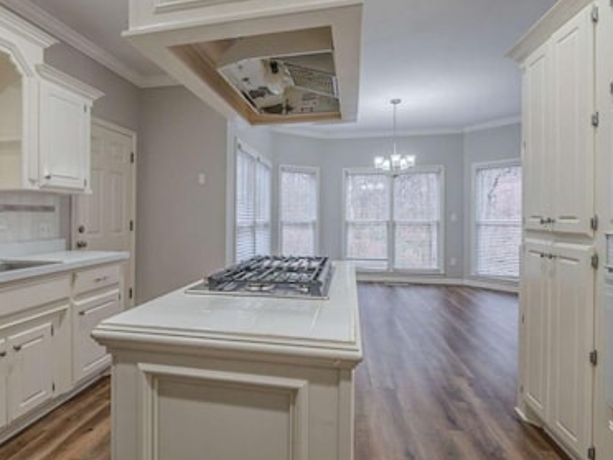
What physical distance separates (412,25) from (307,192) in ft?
13.6

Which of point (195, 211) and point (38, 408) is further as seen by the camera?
point (195, 211)

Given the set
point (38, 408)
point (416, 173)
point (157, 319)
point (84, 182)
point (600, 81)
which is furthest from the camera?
point (416, 173)

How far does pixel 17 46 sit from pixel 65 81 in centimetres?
38

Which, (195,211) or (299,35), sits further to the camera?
(195,211)

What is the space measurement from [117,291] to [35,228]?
2.54 ft

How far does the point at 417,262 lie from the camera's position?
23.8 feet

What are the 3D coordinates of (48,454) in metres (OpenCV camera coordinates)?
(-1.34, 1.15, 1.95)

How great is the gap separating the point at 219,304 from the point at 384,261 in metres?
6.30

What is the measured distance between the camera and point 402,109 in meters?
5.73

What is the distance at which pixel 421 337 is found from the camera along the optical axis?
4.16m

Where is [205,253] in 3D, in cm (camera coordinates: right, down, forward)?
(-110, 23, 407)

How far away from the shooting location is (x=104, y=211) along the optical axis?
3574mm

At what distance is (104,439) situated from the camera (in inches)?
83.0

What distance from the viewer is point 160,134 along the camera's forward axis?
4.11 meters

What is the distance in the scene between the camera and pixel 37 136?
2.39m

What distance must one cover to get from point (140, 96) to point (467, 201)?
216 inches

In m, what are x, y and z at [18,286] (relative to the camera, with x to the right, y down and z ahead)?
(-1.55, 0.30, 1.97)

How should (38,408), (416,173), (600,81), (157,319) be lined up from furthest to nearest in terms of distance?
(416,173) > (38,408) > (600,81) > (157,319)

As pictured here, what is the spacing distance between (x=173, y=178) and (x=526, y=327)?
341 cm

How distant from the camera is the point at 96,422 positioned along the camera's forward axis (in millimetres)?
2273

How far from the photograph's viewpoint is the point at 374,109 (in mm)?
5658

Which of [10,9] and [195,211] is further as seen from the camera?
[195,211]
